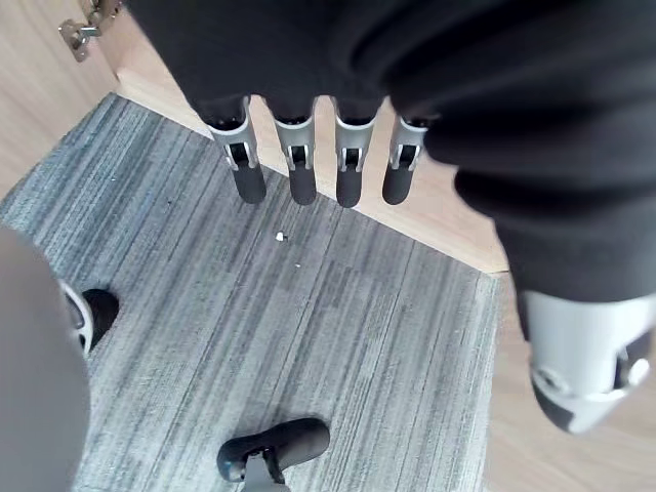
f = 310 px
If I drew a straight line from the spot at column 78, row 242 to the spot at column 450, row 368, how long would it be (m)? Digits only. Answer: 0.726
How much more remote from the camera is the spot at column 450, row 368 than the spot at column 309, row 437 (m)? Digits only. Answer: 0.118
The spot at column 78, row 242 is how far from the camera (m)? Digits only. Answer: 0.499
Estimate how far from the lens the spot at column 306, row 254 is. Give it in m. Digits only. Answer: 0.607
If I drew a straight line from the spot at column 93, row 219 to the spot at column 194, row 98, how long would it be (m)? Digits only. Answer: 0.569
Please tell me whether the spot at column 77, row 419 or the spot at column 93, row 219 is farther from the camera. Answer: spot at column 93, row 219
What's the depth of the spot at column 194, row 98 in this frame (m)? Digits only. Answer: 0.073
